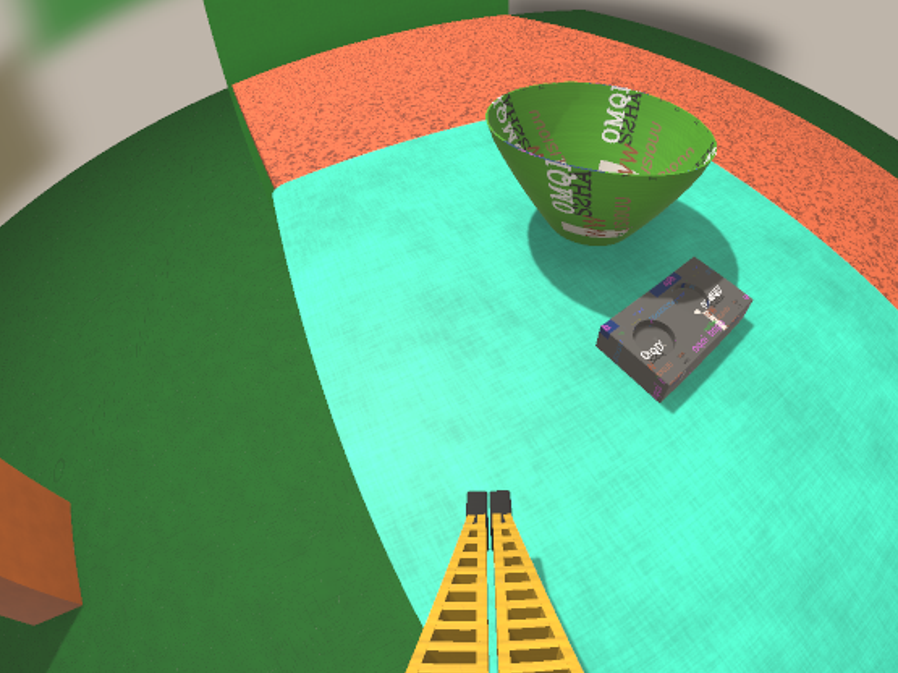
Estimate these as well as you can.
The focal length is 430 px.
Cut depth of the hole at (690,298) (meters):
0.004
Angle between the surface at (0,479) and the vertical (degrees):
0
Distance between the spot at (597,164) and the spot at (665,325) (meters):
0.159
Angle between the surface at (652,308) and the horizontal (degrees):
0
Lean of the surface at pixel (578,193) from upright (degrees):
24
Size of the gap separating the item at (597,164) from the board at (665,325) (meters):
0.034
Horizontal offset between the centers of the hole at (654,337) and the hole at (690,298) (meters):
0.040
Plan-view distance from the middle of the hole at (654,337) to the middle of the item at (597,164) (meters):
0.124
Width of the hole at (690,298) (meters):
0.024
